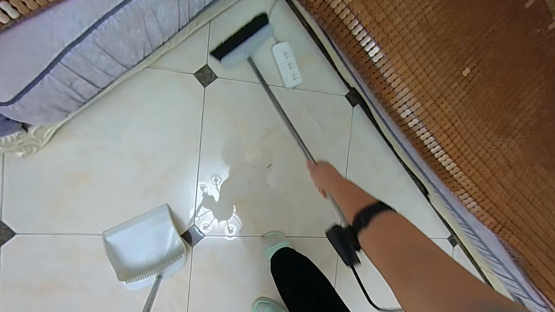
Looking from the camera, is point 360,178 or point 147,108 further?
point 360,178

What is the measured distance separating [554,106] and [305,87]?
814mm

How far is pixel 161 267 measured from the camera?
78.4 centimetres

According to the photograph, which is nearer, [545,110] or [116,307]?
[545,110]

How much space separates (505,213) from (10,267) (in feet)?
5.180

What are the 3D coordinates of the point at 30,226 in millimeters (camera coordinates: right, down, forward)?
(-829, 236, 787)

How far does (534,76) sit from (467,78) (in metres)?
0.256

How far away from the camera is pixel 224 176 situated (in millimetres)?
904

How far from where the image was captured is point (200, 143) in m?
0.865

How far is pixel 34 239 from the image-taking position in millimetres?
790

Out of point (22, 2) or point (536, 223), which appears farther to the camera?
point (536, 223)

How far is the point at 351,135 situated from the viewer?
3.239 ft

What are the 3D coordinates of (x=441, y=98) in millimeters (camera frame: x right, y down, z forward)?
(455, -159, 652)

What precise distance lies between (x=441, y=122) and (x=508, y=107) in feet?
0.826

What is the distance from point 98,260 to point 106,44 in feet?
2.444

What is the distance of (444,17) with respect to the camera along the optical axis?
64.1cm

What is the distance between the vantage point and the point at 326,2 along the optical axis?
0.606 m

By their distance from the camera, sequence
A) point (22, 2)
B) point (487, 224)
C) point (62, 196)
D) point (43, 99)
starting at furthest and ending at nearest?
1. point (62, 196)
2. point (487, 224)
3. point (43, 99)
4. point (22, 2)

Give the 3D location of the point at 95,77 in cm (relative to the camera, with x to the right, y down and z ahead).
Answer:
(-46.8, -20.2, 60.3)

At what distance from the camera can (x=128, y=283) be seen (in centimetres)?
72.8

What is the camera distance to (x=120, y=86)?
784mm

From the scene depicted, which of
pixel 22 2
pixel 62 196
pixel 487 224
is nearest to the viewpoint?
pixel 22 2

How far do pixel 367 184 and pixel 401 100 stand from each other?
47.4 centimetres
